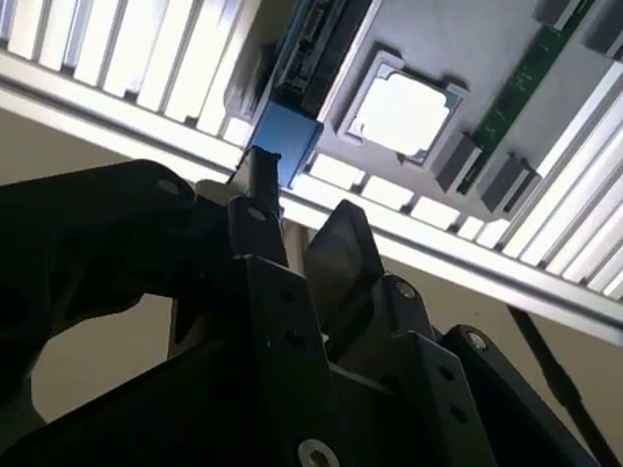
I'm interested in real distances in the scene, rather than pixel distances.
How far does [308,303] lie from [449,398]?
0.091 feet

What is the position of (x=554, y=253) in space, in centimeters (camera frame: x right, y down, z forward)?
(17.8, 1.4, 40.6)

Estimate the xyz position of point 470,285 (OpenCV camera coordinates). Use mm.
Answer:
(120, 40, 417)

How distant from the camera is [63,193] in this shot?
9.1 cm

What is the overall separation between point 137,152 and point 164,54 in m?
0.069

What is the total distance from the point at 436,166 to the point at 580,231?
0.418ft

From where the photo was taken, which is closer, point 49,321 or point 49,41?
point 49,321

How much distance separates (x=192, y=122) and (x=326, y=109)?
0.183m

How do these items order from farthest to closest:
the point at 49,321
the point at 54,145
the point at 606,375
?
the point at 606,375 → the point at 54,145 → the point at 49,321

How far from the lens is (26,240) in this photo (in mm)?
78

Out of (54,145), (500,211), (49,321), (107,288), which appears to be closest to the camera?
(49,321)

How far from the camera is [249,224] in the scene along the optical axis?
0.112 meters

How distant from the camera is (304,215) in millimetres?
378

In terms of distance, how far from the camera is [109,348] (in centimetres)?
147.5

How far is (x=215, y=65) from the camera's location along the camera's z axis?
1.054 ft

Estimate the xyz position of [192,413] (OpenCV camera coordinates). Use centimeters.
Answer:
(-1.6, 2.4, 7.3)

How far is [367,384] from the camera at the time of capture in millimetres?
93

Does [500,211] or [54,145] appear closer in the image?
[500,211]

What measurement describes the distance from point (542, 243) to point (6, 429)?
394mm

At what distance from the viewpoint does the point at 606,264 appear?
0.413m

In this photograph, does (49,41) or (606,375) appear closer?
(49,41)

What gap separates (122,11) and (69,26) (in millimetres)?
34

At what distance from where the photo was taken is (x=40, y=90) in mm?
330
